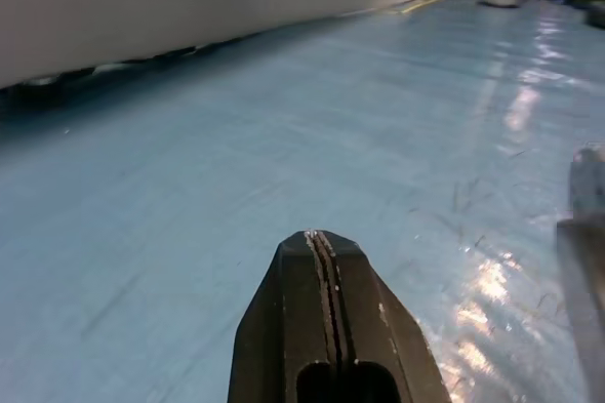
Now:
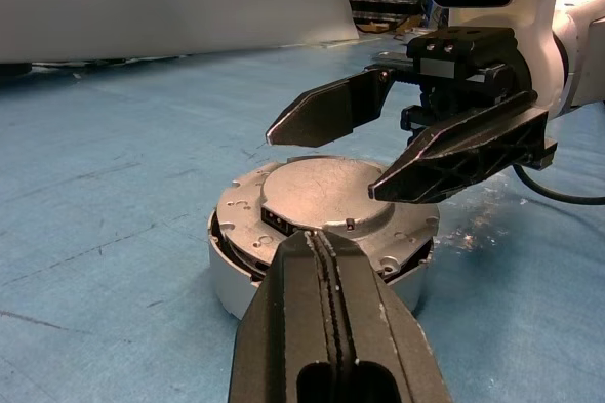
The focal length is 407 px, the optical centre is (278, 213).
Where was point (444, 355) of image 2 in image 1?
out of view
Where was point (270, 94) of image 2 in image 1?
[394, 101]
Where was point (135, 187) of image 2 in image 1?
hidden
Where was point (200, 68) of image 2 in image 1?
[285, 55]
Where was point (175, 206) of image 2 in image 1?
hidden
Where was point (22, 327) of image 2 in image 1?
out of view
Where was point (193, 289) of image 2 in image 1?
out of view
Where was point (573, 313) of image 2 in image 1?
out of view
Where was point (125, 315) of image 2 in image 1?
out of view
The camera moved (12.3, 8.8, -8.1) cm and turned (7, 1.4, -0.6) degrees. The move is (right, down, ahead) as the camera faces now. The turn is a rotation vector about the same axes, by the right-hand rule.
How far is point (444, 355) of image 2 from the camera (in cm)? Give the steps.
In image 1: out of view, so can't triangulate
Depth ≈ 15.8 cm
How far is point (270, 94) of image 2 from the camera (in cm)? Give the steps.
In image 1: (394, 101)
Lens distortion: small
Corrected for the turn = (394, 101) rotated by (-7, -1.4, 0.6) degrees = (381, 155)
Disparity in x = 381 − 270 = 111 px
Pixels from centre = 381 − 278 = 103 px
Depth = (focal length × move right − pixels from centre × move ahead) / disparity = (407 × 12.3 − 103 × (-8.1)) / 111 = (5006.1 − (-834.3)) / 111 = 5840.4 / 111 = 52.6 cm
